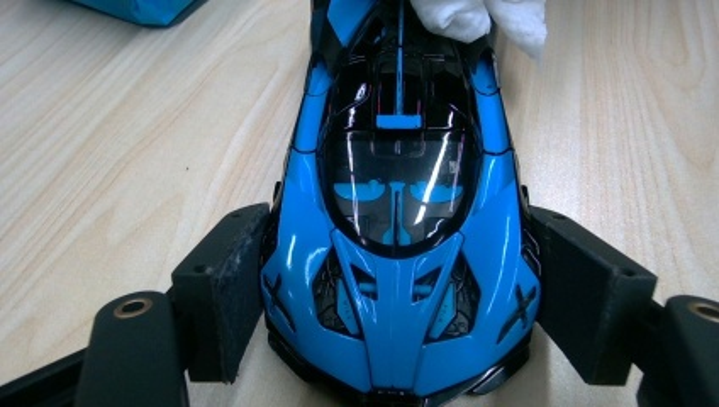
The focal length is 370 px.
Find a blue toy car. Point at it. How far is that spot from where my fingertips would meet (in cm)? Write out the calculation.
Where the fingertips would meet: pixel (390, 228), depth: about 11.4 cm
Blue toy car: pixel (401, 265), depth: about 7.5 cm
Forward = object depth - fingertip depth = 7.5 - 11.4 = -3.9 cm
Right of the fingertips: about -0.1 cm
Down from the fingertips: about 0.5 cm
Straight-line distance = sqrt(forward^2 + right^2 + down^2) = sqrt((-3.9)^2 + (-0.1)^2 + 0.5^2) = 3.9 cm
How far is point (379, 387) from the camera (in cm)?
6.8
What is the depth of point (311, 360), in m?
0.073
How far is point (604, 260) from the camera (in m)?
0.065
